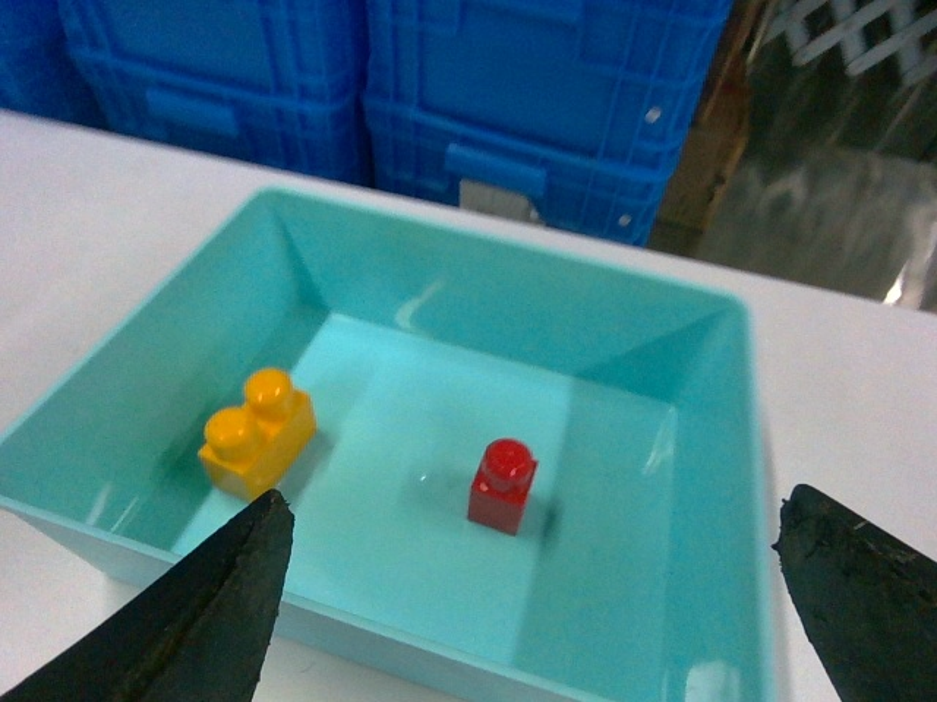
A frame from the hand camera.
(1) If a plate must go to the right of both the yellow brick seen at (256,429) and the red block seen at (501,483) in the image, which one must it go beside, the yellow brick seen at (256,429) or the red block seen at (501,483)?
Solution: The red block
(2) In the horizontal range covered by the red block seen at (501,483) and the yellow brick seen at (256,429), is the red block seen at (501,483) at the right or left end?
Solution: Right
